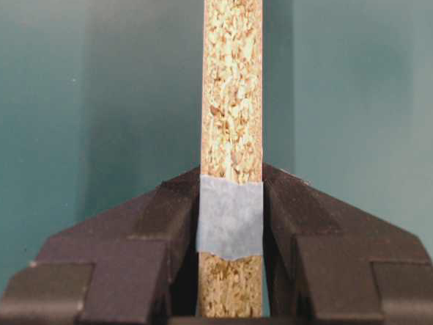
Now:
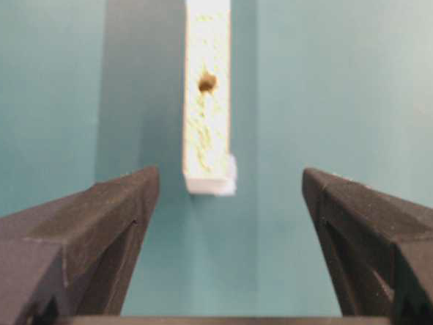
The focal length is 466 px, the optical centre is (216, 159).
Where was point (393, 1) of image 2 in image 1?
out of view
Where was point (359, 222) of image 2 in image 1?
on the gripper
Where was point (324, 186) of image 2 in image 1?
on the gripper
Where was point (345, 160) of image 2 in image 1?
out of view
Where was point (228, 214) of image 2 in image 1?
out of view
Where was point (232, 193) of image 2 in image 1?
out of view
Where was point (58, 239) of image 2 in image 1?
on the gripper
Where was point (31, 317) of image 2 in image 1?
on the gripper
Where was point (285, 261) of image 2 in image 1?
out of view
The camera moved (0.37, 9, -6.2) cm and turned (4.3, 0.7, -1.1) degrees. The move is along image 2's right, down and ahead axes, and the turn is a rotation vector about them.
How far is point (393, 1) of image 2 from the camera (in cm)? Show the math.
Same point in image 1: out of view, so can't triangulate
Depth ≈ 24.1 cm
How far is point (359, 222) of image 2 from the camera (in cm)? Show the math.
Same point in image 1: it moves with the camera, so can't triangulate
Depth ≈ 9.3 cm
